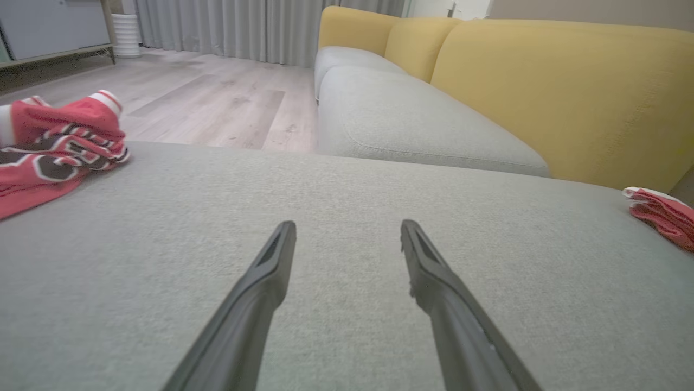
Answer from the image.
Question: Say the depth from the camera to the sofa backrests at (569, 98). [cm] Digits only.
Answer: 66.4

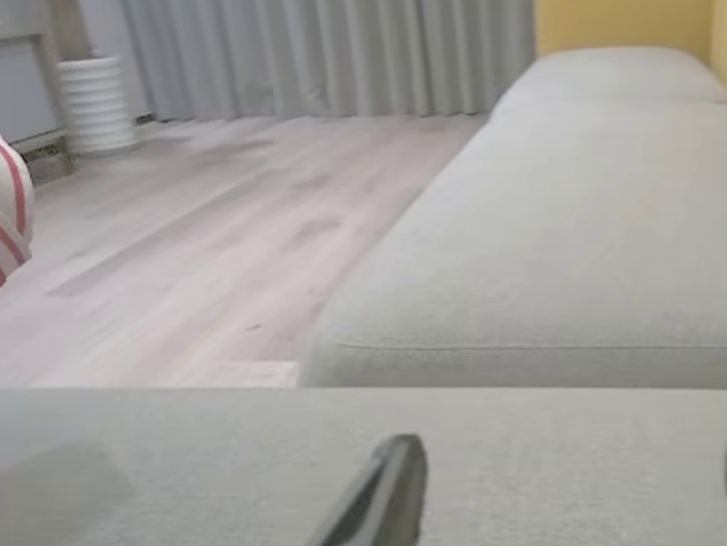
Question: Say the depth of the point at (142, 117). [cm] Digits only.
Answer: 429.6

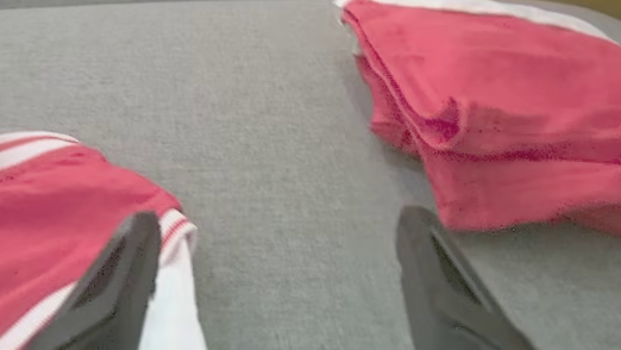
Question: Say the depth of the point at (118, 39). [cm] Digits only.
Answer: 34.3

